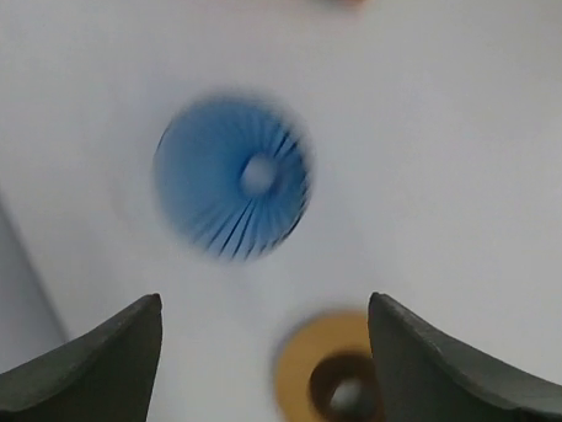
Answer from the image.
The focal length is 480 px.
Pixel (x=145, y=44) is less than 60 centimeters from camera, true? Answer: Yep
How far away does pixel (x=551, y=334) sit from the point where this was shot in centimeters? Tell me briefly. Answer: The scene depth at pixel (x=551, y=334) is 31.9 centimeters.
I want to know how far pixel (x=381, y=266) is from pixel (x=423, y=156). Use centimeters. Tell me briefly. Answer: Going straight from pixel (x=381, y=266) to pixel (x=423, y=156) covers 8.1 centimeters.
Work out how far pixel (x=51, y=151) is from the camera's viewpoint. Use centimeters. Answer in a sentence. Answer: From where the picture was taken, pixel (x=51, y=151) is about 39.7 centimeters away.
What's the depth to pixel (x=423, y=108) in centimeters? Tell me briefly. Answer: Pixel (x=423, y=108) has a depth from the camera of 32.7 centimeters.
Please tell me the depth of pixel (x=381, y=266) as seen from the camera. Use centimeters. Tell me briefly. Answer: The photo places pixel (x=381, y=266) at a depth of 34.1 centimeters.
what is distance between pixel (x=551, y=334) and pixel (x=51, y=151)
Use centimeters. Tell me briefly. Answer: As the crow flies, pixel (x=551, y=334) to pixel (x=51, y=151) is 40.3 centimeters.
